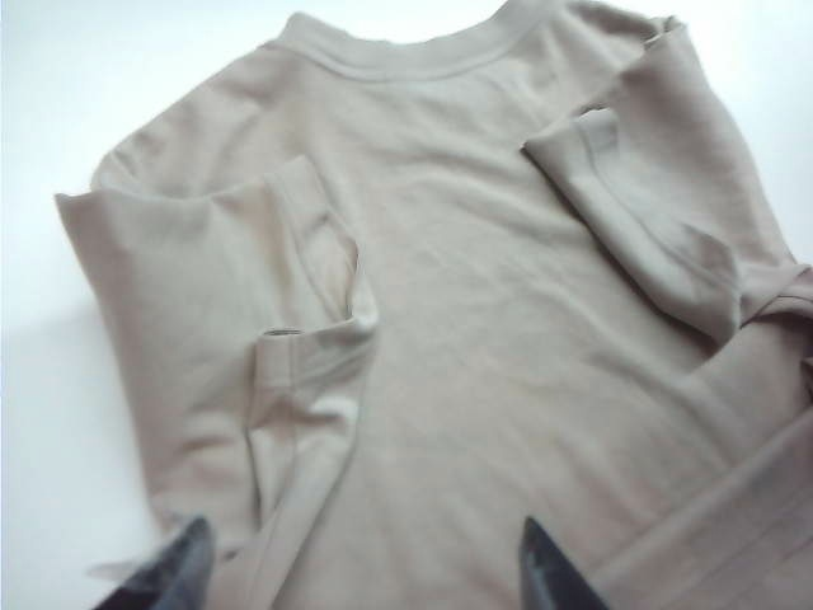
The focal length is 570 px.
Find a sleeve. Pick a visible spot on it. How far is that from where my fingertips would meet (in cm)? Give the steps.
Where the fingertips would meet: at (360, 537), depth ~ 9.5 cm
Sleeve: at (651, 162), depth ~ 40.3 cm
Ahead = object depth - fingertip depth = 40.3 - 9.5 = 30.8 cm
Right of the fingertips ~ 17.2 cm
Down from the fingertips ~ -13.9 cm
Distance = sqrt(ahead**2 + right**2 + down**2) = sqrt(30.8**2 + 17.2**2 + (-13.9)**2) = 37.9 cm
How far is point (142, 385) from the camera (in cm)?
22.4
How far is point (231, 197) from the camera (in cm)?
29.7
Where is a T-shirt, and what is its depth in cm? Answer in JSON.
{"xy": [438, 291], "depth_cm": 32.5}
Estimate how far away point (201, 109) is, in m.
0.30
